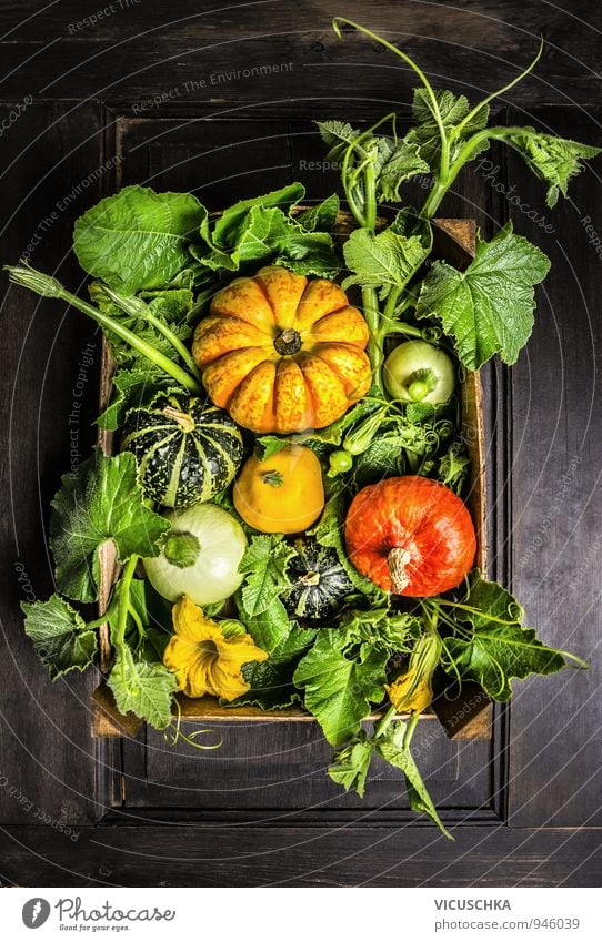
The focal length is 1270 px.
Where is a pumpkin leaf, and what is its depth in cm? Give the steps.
Location: (100, 522)
Opposite edges: (69, 597), (128, 453)
Apparent size = √((128 - 69)² + (597 - 453)²) = 156 px
True size ≈ 12.8 cm
Distance from the camera = focal length · true size / apparent size = 1270 · 12.8 / 156 = 104.2 cm
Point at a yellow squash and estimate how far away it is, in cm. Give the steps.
Location: (283, 352)
Opposite edges: (197, 330), (370, 374)
Apparent size = √((370 - 197)² + (374 - 330)²) = 179 px
True size ≈ 14.7 cm
Distance from the camera = focal length · true size / apparent size = 1270 · 14.7 / 179 = 104.3 cm
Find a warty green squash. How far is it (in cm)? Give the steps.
Location: (182, 449)
Opposite edges: (126, 425), (236, 472)
Apparent size = √((236 - 126)² + (472 - 425)²) = 120 px
True size ≈ 10.0 cm
Distance from the camera = focal length · true size / apparent size = 1270 · 10.0 / 120 = 105.8 cm
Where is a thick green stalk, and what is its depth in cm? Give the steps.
Location: (373, 336)
Opposite edges: (369, 287), (380, 394)
Apparent size = √((380 - 369)² + (394 - 287)²) = 108 px
True size ≈ 9.1 cm
Distance from the camera = focal length · true size / apparent size = 1270 · 9.1 / 108 = 107.0 cm
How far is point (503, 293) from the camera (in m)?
1.043
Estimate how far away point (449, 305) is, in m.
1.030
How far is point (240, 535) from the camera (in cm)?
109.0
